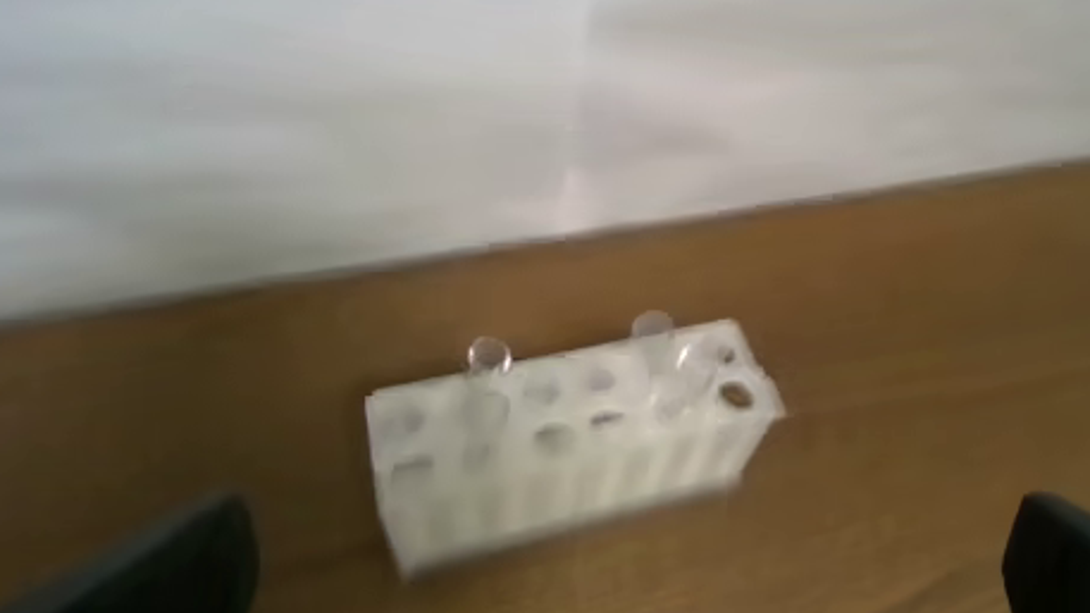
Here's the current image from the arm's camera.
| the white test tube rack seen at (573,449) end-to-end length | 18.1 centimetres |
